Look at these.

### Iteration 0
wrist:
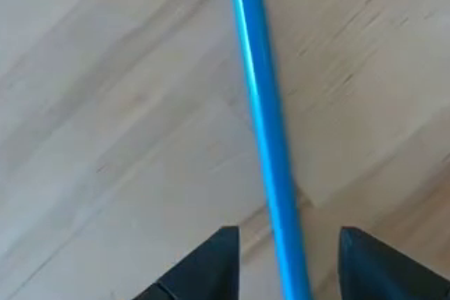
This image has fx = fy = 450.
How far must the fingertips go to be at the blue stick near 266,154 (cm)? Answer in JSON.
{"estimate_cm": 2.8}

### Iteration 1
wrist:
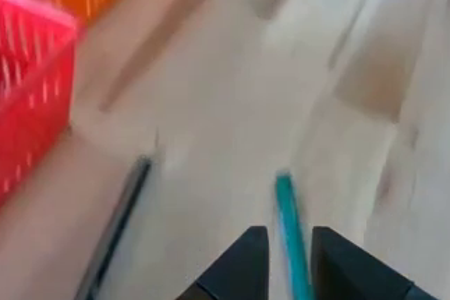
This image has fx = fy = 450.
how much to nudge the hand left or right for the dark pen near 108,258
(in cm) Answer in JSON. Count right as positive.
{"right_cm": -6.9}
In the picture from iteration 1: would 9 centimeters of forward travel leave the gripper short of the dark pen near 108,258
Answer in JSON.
{"estimate": false}
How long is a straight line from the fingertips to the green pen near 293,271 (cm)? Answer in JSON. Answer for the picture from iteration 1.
{"estimate_cm": 8.0}
